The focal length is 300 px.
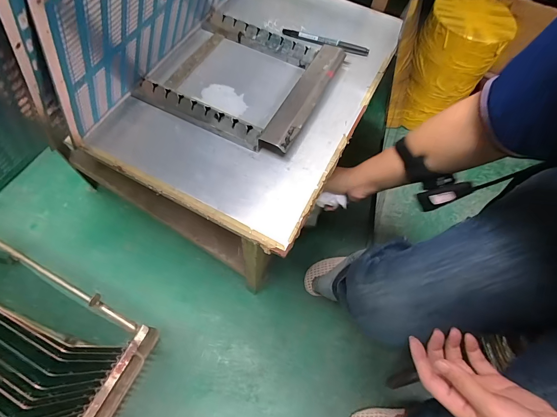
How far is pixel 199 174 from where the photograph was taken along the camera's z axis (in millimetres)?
363

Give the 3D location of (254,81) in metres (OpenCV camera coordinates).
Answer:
(-0.034, -0.182, 0.435)

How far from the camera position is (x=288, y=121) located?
14.45 inches

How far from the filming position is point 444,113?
1.216 ft

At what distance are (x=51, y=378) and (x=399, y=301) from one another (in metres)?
0.440

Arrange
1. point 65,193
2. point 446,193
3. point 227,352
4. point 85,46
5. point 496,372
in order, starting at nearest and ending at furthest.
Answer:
point 85,46 → point 496,372 → point 446,193 → point 227,352 → point 65,193

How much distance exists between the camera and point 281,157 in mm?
380

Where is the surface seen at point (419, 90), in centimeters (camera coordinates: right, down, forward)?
(43.1, -36.1, 93.6)

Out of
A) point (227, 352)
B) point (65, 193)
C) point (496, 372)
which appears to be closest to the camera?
point (496, 372)

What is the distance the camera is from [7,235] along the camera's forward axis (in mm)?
807

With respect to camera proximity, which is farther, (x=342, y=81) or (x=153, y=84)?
(x=342, y=81)

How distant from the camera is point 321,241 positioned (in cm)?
83.2

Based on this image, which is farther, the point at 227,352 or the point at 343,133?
the point at 227,352

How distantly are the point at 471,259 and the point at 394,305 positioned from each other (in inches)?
4.23

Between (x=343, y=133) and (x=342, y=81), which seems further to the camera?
(x=342, y=81)

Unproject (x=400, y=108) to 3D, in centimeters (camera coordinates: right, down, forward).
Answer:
(40.9, -33.4, 102.6)

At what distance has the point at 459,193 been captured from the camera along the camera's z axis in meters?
0.415

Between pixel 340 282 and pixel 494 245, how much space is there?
0.922 ft

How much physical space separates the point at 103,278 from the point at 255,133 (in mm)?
635

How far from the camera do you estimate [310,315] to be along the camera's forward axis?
0.770m

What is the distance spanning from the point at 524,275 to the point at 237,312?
60.0cm

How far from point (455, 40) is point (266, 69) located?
0.634m

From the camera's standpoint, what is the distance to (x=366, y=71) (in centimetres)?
45.9
